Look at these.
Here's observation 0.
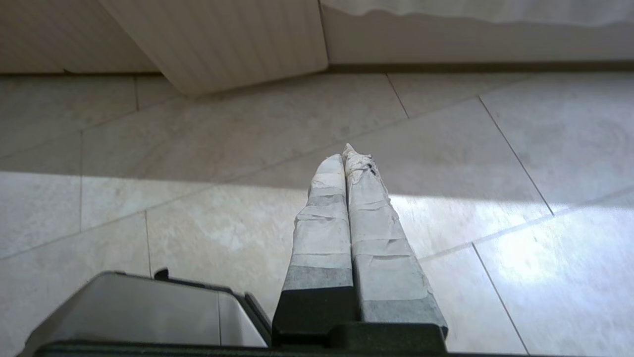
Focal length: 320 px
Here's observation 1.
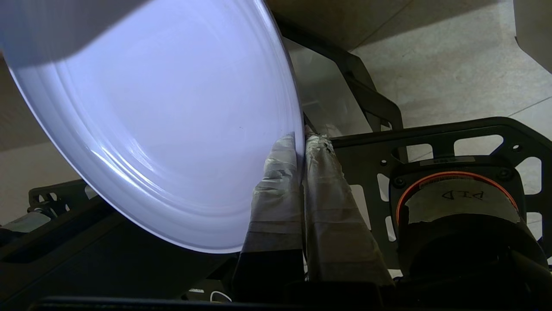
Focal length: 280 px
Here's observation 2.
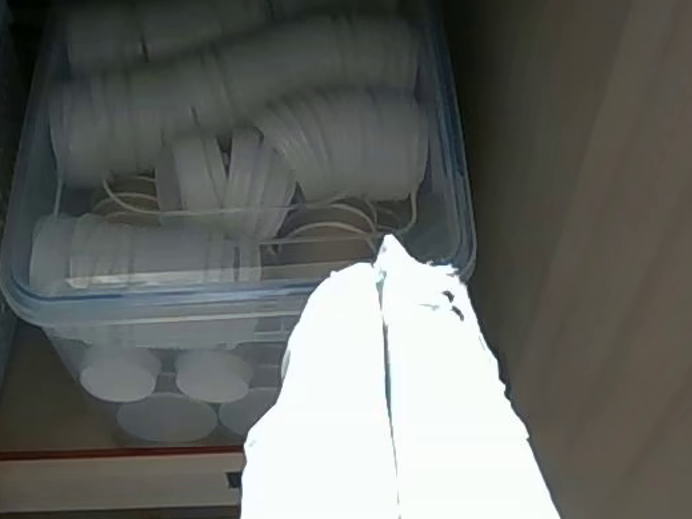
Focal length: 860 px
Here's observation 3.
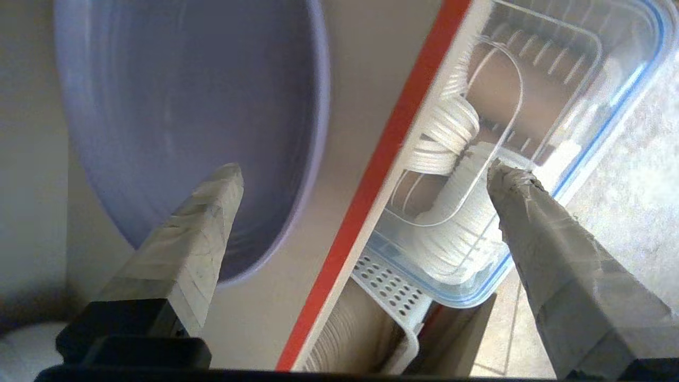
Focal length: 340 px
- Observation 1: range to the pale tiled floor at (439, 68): 615 mm
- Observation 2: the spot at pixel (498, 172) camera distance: 582 mm
